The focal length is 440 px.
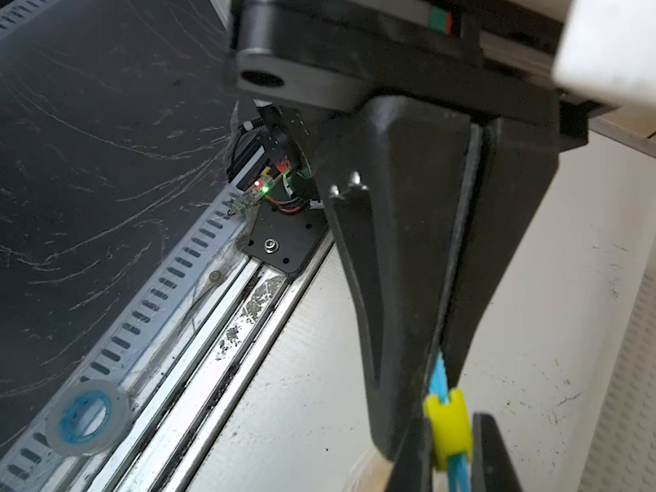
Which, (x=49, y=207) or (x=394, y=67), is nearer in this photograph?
(x=394, y=67)

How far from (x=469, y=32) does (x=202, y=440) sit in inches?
15.86

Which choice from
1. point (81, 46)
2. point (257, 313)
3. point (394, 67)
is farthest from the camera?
point (81, 46)

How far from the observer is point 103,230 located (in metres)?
0.507

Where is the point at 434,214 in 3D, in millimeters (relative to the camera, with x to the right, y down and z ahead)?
(23, -6, 91)

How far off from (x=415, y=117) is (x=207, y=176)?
464 millimetres

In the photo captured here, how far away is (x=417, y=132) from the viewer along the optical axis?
0.085m

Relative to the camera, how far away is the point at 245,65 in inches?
3.30

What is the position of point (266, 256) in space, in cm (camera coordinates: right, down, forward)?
(-5.3, 0.7, 47.1)

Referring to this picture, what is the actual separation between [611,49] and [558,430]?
0.430m

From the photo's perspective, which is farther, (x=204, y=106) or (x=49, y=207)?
(x=204, y=106)

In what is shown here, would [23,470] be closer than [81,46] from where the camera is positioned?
Yes

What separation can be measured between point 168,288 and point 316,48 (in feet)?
1.389

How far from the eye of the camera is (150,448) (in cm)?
42.4

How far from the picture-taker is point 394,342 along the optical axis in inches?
4.08

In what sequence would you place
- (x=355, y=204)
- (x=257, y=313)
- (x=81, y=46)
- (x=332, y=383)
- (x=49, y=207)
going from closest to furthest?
(x=355, y=204), (x=332, y=383), (x=257, y=313), (x=49, y=207), (x=81, y=46)

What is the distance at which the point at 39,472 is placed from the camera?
0.425m

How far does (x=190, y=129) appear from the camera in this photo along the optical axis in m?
0.550

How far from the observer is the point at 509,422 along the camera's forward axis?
15.31 inches

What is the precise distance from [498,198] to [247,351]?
384 millimetres

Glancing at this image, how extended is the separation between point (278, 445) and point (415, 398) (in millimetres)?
331

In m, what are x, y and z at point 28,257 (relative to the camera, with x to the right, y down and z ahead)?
(-0.263, 0.003, 0.502)

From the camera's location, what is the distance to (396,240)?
0.093m
